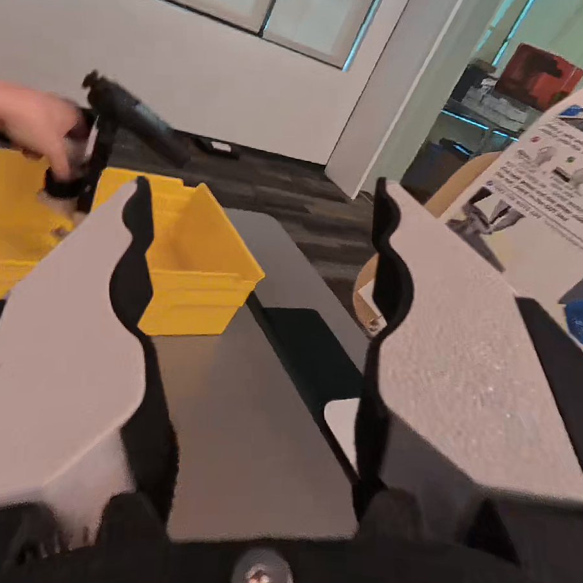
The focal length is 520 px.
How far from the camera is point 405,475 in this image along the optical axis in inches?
2.97

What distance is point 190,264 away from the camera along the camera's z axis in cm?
72.3

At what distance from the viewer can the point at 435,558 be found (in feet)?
0.19

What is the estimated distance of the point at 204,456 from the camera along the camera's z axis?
0.50 metres

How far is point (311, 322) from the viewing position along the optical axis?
2.490 feet

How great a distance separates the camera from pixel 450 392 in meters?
0.08

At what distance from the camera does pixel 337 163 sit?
3.83 m

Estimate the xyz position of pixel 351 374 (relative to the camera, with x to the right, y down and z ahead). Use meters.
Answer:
(0.076, 0.101, 0.702)

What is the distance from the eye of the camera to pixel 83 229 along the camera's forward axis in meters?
0.11

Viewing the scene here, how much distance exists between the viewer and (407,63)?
10.883ft
